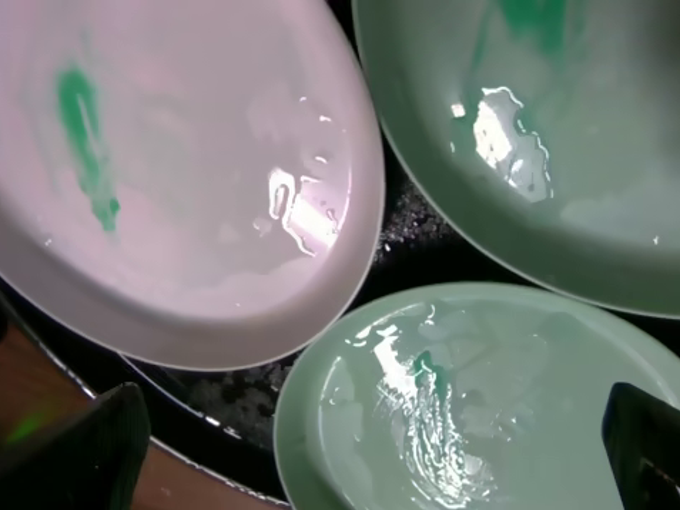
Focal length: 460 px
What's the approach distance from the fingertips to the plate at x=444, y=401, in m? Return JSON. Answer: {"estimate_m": 0.086}
